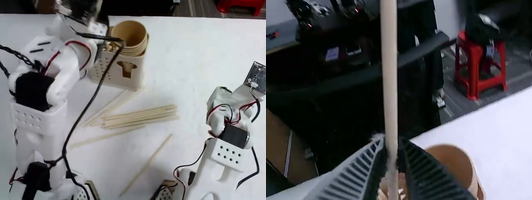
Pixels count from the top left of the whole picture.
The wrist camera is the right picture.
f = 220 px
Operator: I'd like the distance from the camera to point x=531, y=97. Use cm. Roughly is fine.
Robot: 51 cm
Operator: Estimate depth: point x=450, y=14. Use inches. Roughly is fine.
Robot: 74 in
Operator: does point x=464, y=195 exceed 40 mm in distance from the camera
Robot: yes
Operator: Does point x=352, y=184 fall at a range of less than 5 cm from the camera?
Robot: no
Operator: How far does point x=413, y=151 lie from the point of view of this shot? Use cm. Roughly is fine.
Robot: 12 cm
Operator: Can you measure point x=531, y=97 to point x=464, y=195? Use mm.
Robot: 503 mm
